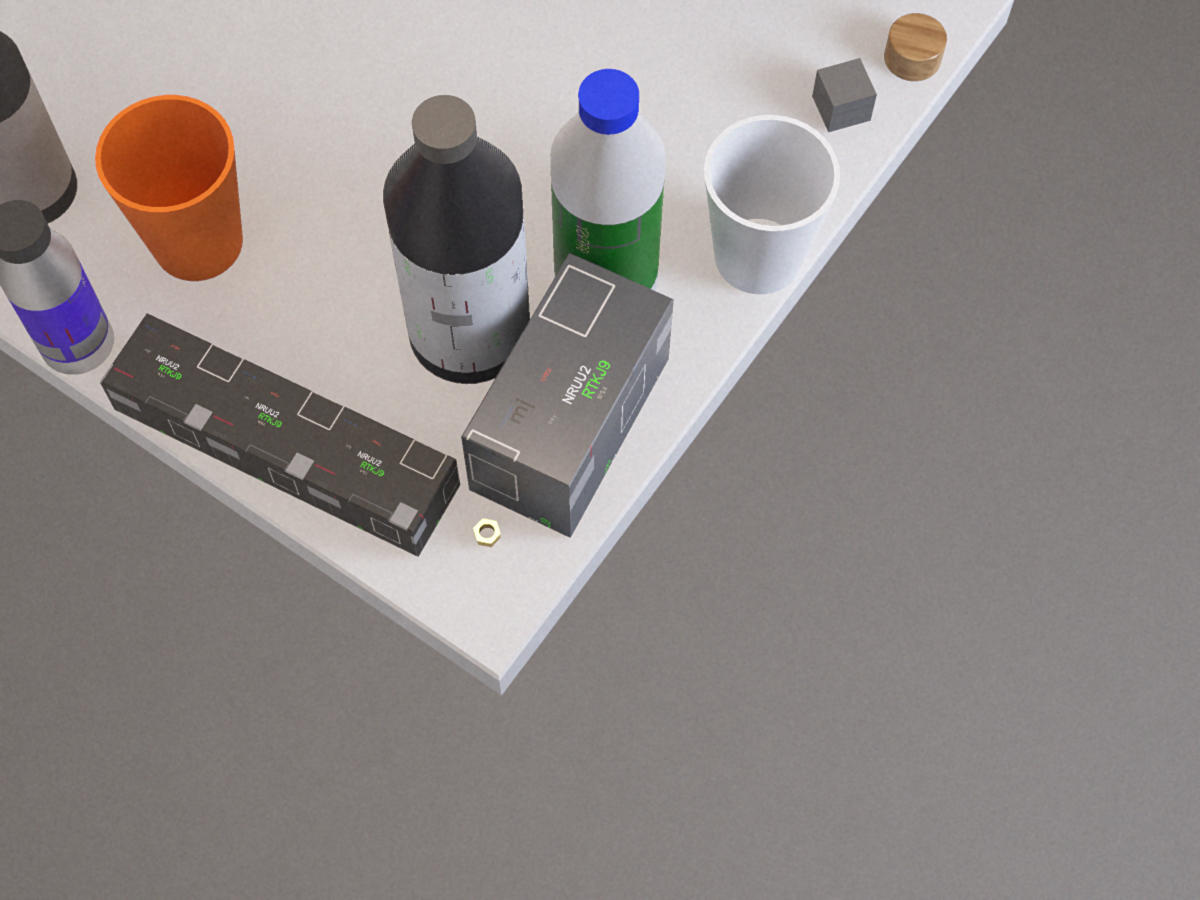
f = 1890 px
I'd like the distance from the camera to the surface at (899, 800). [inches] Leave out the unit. 68.1
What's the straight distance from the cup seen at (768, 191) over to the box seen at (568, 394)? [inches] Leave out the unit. 7.6
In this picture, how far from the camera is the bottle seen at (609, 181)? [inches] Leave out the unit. 37.5
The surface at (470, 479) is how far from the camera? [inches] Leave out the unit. 40.2
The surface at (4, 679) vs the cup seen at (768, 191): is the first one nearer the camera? nope
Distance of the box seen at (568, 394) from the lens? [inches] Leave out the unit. 38.6
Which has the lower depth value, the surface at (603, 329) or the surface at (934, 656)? surface at (603, 329)
